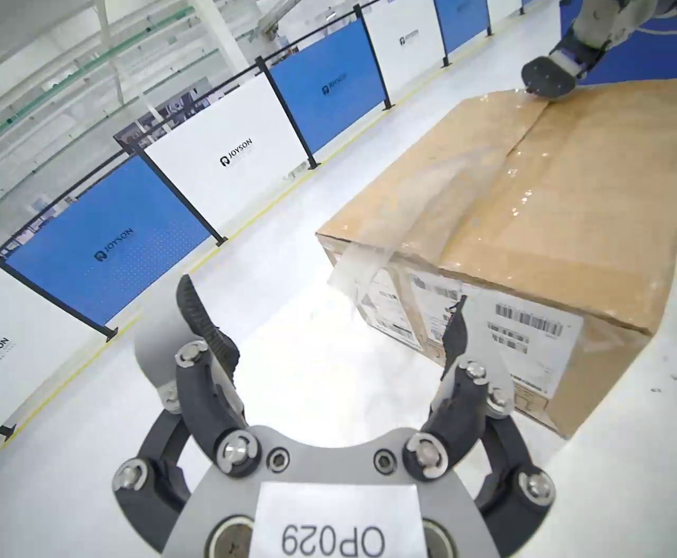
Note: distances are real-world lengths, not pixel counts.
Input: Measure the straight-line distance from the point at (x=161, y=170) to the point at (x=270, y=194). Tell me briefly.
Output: Around 3.6ft, point to point.
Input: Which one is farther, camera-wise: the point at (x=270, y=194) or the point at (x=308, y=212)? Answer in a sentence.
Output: The point at (x=270, y=194) is more distant.
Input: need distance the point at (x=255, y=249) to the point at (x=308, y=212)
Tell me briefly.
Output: ~1.9ft
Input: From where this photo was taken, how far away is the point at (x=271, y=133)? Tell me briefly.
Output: Approximately 8.8ft.
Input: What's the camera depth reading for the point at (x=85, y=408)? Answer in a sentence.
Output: It's roughly 5.7ft from the lens.
